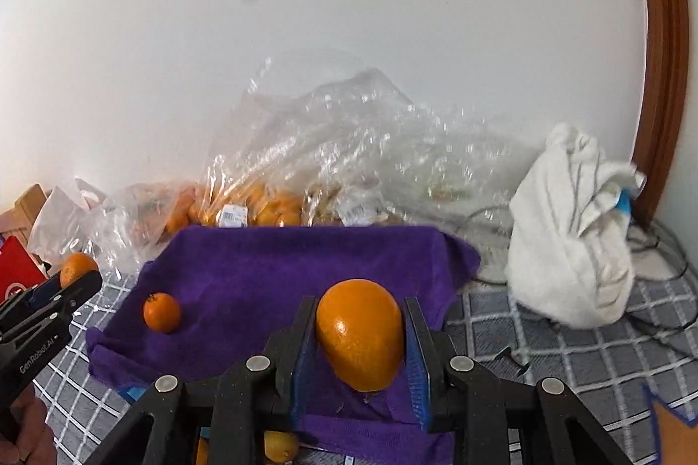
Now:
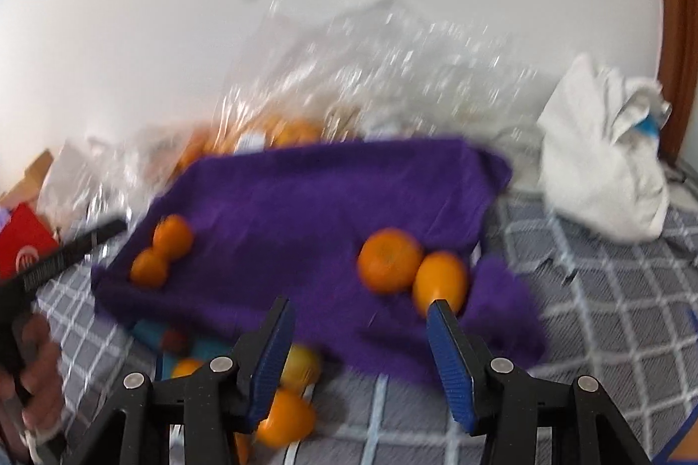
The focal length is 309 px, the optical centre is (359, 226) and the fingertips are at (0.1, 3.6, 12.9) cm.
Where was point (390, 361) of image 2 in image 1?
[356, 445]
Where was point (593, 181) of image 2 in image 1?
[554, 276]
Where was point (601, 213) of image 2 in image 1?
[560, 306]
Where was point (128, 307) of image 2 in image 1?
[123, 374]
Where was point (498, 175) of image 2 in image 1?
[467, 263]
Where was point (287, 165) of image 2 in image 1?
[269, 244]
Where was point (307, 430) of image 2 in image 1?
out of view
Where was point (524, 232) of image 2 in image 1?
[486, 322]
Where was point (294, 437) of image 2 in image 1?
out of view
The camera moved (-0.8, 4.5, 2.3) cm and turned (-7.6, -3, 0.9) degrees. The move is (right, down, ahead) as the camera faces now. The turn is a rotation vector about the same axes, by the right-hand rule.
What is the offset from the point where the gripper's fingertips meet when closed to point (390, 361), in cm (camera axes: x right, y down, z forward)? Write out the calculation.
Same point in image 1: (356, 445)
Lens distortion: too large to triangulate
Depth ≈ 15.4 cm
Right of the camera ≈ 1.7 cm
Down from the camera ≈ 7.3 cm
Offset = (right, down, depth) − fingertips = (1.7, 7.3, 15.4) − (0.1, 3.6, 12.9) = (1.6, 3.7, 2.5) cm
Between the fingers? no
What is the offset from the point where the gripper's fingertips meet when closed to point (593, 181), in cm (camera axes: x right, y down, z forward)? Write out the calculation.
Same point in image 1: (554, 276)
Lens distortion: too large to triangulate
Depth ≈ 18.2 cm
Right of the camera ≈ 17.7 cm
Down from the camera ≈ -3.3 cm
Offset = (right, down, depth) − fingertips = (17.7, -3.3, 18.2) − (0.1, 3.6, 12.9) = (17.6, -6.9, 5.3) cm
Between the fingers? no
